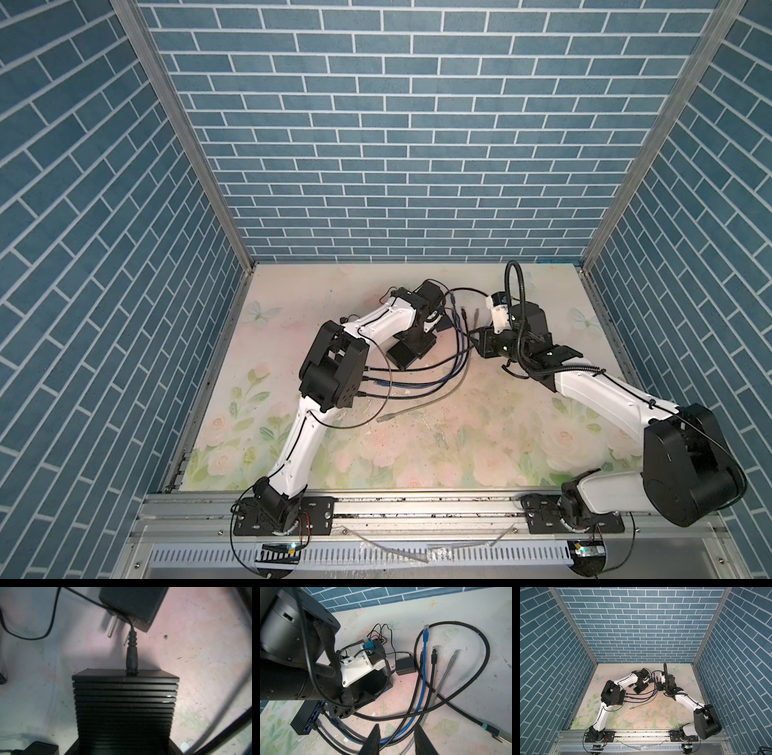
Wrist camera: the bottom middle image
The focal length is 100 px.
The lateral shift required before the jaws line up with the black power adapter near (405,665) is 2.7 cm right.
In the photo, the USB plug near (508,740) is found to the right of the gripper.
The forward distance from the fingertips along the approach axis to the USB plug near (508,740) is 2.7 cm.
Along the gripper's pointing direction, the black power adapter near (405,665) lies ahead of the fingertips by 16.7 cm.
